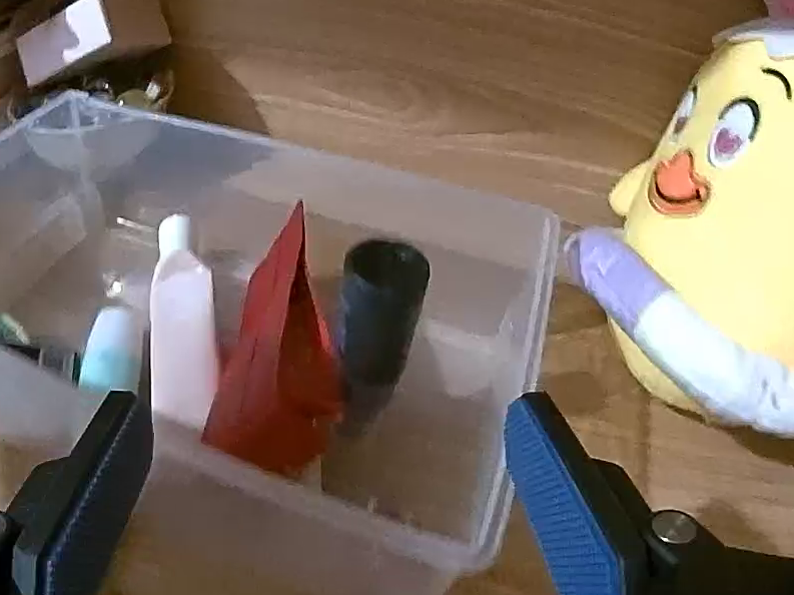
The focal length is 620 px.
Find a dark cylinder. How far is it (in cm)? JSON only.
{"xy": [384, 316], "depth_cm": 18.1}
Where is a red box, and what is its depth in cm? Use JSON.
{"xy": [281, 366], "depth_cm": 19.7}
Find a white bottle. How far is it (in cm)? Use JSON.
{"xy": [184, 326], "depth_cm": 26.6}
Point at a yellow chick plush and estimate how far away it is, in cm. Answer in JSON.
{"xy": [785, 265], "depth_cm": 17.6}
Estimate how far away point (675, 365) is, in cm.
19.0
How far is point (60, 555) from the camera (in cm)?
6.8
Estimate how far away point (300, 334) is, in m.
0.21
